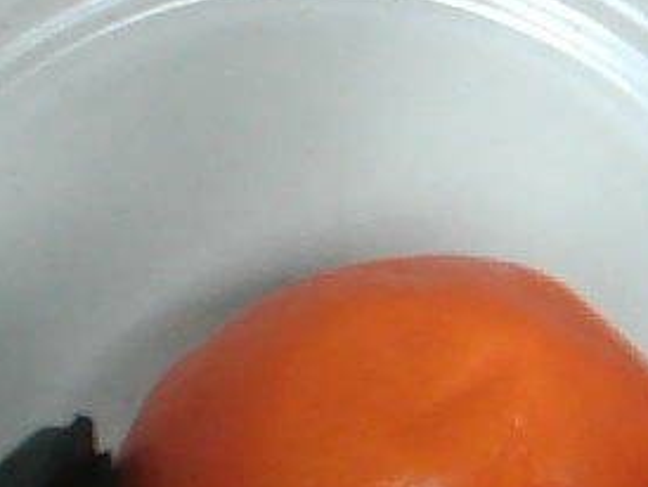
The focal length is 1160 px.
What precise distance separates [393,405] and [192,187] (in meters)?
0.086

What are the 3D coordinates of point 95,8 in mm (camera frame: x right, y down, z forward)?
(-34, -35, 176)

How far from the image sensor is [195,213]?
0.589ft

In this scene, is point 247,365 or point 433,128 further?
point 433,128

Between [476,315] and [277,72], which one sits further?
[277,72]

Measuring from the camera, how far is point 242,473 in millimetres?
103

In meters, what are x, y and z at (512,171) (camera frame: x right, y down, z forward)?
(0.031, -0.012, 0.188)

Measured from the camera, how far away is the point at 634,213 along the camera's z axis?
18.8cm

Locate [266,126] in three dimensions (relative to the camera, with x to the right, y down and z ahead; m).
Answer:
(-0.009, -0.019, 0.185)

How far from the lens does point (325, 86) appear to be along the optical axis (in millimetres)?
187

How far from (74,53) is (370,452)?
100 mm

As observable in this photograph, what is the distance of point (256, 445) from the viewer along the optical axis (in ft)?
0.339

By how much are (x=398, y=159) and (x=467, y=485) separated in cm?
9.5

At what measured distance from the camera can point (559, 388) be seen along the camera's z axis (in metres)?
0.105

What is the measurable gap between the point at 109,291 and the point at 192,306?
0.012 meters

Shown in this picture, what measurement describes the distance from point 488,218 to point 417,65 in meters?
0.028

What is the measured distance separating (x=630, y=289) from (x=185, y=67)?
8.0 cm

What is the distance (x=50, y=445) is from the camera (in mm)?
108

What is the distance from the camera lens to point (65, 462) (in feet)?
0.343

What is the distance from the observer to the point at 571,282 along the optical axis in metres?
0.185

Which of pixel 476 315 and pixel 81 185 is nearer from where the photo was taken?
pixel 476 315
